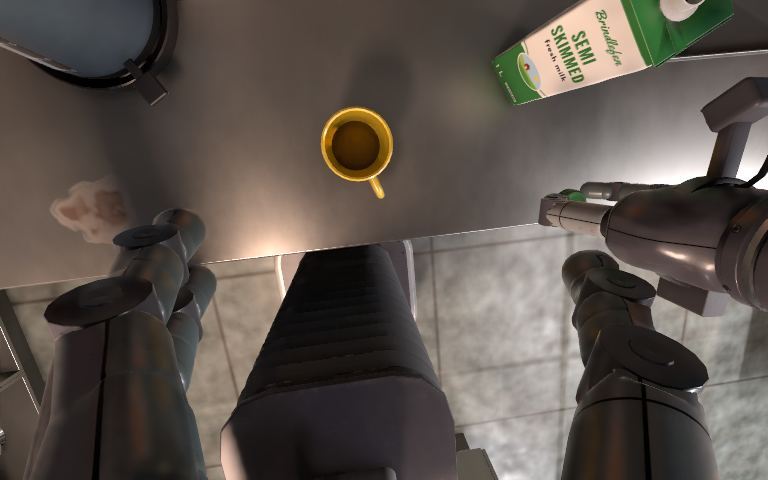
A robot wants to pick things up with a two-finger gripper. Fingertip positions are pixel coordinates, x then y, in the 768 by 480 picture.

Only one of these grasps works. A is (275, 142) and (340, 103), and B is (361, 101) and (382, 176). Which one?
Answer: B

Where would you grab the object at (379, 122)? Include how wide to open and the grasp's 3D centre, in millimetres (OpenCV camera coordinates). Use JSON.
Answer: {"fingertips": [[330, 113], [381, 175]], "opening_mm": 90, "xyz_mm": [-31, -110, 392]}

